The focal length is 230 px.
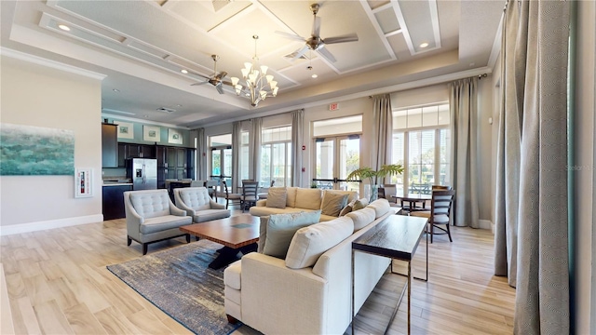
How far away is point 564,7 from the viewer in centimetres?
133

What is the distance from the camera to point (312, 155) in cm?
728

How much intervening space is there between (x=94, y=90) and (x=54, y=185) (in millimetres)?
2263

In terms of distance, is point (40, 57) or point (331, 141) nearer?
point (40, 57)

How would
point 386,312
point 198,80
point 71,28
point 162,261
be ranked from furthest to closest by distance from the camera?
point 198,80 > point 71,28 > point 162,261 > point 386,312

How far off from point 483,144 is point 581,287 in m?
4.49

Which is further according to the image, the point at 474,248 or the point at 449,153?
the point at 449,153

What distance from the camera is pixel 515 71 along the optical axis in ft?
6.62

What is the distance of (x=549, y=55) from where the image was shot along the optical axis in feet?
4.51

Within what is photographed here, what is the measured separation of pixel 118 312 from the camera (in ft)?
6.74

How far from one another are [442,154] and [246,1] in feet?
16.6

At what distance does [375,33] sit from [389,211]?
306 centimetres

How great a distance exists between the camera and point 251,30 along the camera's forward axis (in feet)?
12.7

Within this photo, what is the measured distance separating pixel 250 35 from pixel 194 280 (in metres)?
3.88

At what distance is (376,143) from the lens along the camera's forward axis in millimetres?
5910

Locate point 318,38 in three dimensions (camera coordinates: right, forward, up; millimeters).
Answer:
(289, 3188, 1780)

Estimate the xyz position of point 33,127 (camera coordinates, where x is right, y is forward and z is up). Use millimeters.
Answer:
(-5326, 4660, 817)

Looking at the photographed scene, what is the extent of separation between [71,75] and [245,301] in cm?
636

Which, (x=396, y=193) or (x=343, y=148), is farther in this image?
(x=343, y=148)

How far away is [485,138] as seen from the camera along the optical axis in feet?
16.0

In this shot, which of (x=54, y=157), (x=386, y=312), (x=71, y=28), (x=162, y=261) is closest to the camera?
(x=386, y=312)

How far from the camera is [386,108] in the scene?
582 cm

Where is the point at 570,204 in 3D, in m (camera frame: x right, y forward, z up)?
(1.68, 1.43, -0.23)
